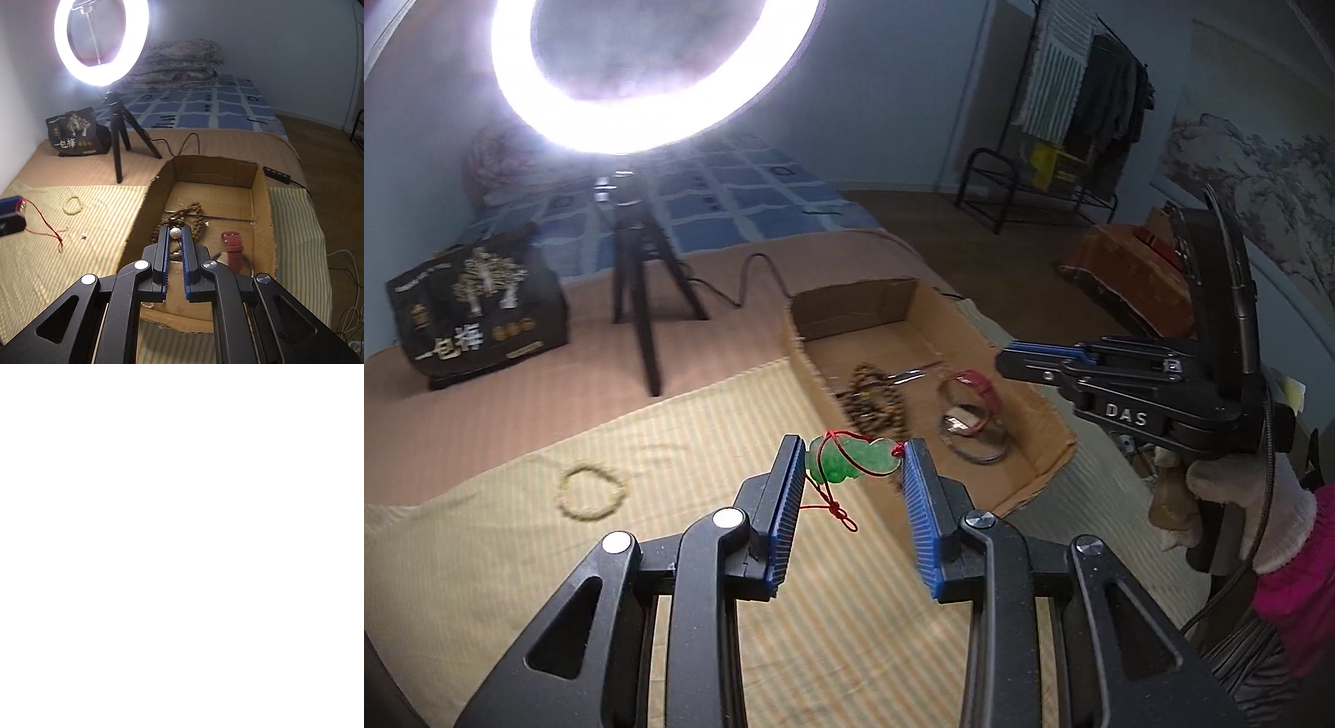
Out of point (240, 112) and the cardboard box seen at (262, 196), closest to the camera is the cardboard box seen at (262, 196).
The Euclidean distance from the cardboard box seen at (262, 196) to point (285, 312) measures 0.218 m.
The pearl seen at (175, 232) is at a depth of 0.116 m.
